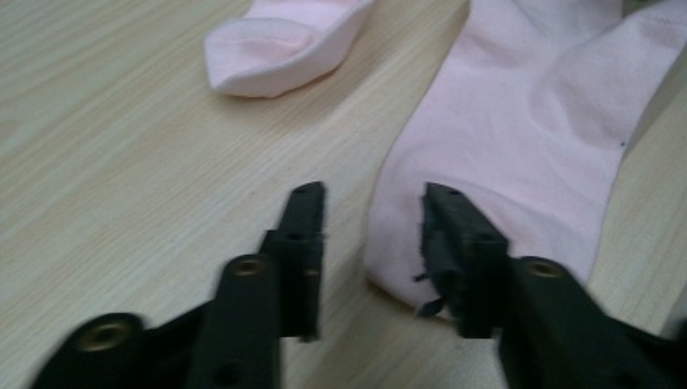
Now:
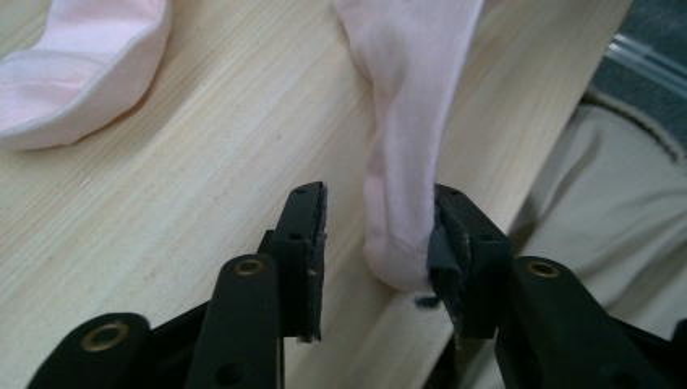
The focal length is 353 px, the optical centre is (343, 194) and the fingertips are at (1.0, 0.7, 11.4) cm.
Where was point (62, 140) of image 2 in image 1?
[271, 91]
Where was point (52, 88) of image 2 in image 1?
[271, 45]
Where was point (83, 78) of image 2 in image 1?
[298, 39]
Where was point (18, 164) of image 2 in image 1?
[226, 110]
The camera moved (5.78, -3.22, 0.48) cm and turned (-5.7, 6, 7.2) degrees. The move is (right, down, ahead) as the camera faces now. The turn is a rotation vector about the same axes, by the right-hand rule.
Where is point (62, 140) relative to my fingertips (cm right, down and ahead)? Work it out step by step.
Same point in image 1: (271, 91)
Lens distortion: small
Without the rotation = (271, 91) rotated by (5.7, -6, -7.2) degrees = (213, 61)
Shift in x = 213 - 62 = 151 px
Pixels from centre = 213 - 343 = -130 px
Depth = (focal length · move right - pixels from centre · move ahead) / shift = (353 · 5.78 - (-130) · 0.48) / 151 = (2040.34 - (-62.4)) / 151 = 2102.74 / 151 = 13.9 cm
Right of the camera ≈ -11.2 cm
Down from the camera ≈ -2.2 cm
Offset = (right, down, depth) - fingertips = (-11.2, -2.2, 13.9) - (1.0, 0.7, 11.4) = (-12.2, -2.9, 2.5) cm
Between the fingers? no
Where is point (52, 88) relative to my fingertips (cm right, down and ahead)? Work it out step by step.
Same point in image 1: (271, 45)
Lens distortion: small
Without the rotation = (271, 45) rotated by (5.7, -6, -7.2) degrees = (205, 10)
Shift in x = 205 - 52 = 153 px
Pixels from centre = 205 - 343 = -138 px
Depth = (focal length · move right - pixels from centre · move ahead) / shift = (353 · 5.78 - (-138) · 0.48) / 153 = (2040.34 - (-66.24)) / 153 = 2106.58 / 153 = 13.8 cm
Right of the camera = (x - centre x) · depth / focal length = (52 - 343) · 13.8 / 353 = -11.4 cm
Down from the camera = (y - centre y) · depth / focal length = (88 - 194) · 13.8 / 353 = -4.1 cm
Offset = (right, down, depth) - fingertips = (-11.4, -4.1, 13.8) - (1.0, 0.7, 11.4) = (-12.4, -4.8, 2.4) cm
Between the fingers? no
